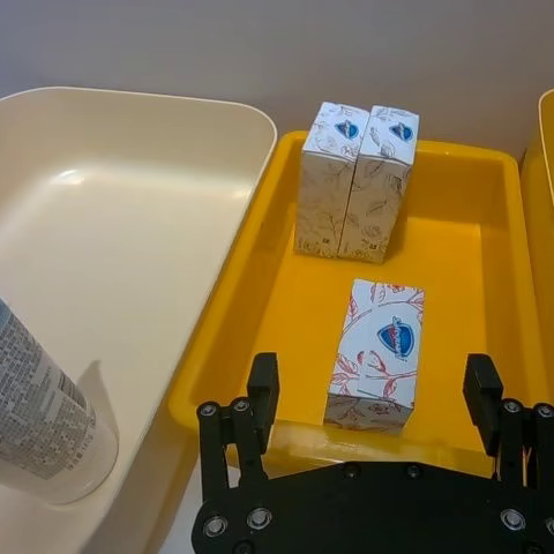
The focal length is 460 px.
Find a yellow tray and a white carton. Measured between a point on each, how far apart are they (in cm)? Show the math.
Yellow tray: at (459, 241), depth ≈ 37.7 cm
White carton: at (331, 147), depth ≈ 28.6 cm
Difference in the image plane ≈ 11.6 cm
Depth difference = 37.7 − 28.6 = 9.1 cm
Distance = √(difference in the image plane² + depth difference²) = √(11.6² + 9.1²) = 14.7 cm
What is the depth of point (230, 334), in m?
0.26
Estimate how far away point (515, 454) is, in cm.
13.6
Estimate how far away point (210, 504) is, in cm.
11.2
